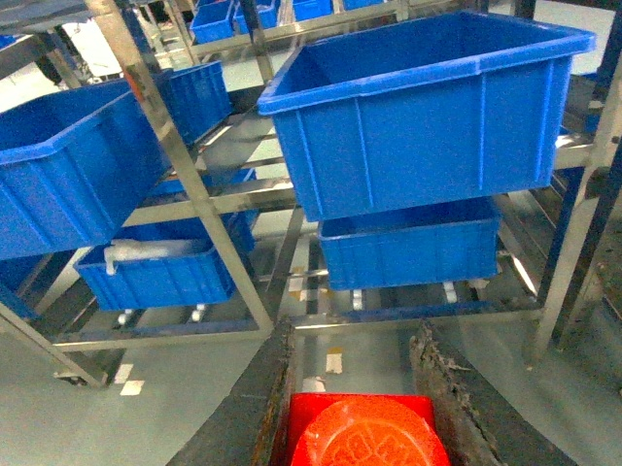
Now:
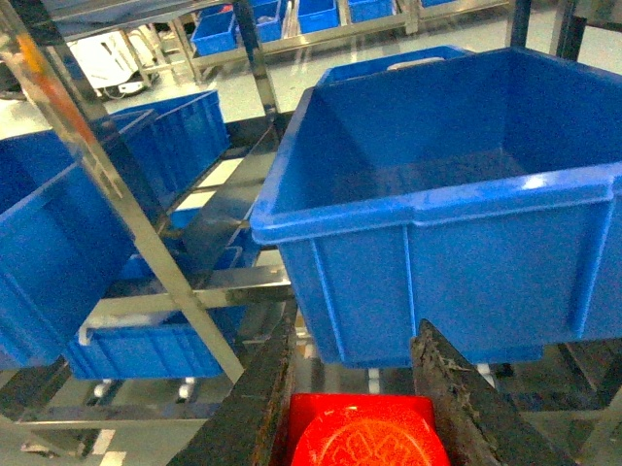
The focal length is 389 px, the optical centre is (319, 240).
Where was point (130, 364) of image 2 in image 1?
[149, 294]
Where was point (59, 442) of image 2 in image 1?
[87, 368]
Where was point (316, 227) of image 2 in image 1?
[300, 101]
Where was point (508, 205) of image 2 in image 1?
[417, 80]
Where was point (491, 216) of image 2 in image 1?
[409, 90]
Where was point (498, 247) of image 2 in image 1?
[416, 113]
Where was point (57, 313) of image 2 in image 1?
[109, 208]
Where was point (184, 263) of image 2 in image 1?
[203, 176]
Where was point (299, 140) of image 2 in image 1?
[290, 72]
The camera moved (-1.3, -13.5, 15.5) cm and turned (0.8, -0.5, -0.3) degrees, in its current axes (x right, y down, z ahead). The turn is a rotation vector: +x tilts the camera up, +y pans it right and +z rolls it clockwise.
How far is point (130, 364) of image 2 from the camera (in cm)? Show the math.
In image 1: (149, 294)
Lens distortion: small
With the camera's turn undone = (149, 294) rotated by (-0.8, 0.5, 0.3) degrees = (152, 298)
Shift in y = 298 - 364 = -66 px
Pixels from centre = 298 - 240 = 58 px
Depth = (focal length · move down - pixels from centre · move ahead) / shift = (389 · (-13.5) - 58 · 15.5) / (-66) = (-5251.5 - 899) / (-66) = -6150.5 / (-66) = 93.2 cm
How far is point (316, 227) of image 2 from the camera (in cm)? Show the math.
In image 1: (300, 101)
Lens distortion: small
With the camera's turn undone = (300, 101) rotated by (-0.8, 0.5, 0.3) degrees = (304, 107)
Shift in y = 107 - 227 = -120 px
Pixels from centre = 107 - 240 = -133 px
Depth = (focal length · move down - pixels from centre · move ahead) / shift = (389 · (-13.5) - (-133) · 15.5) / (-120) = (-5251.5 - (-2061.5)) / (-120) = -3190 / (-120) = 26.6 cm
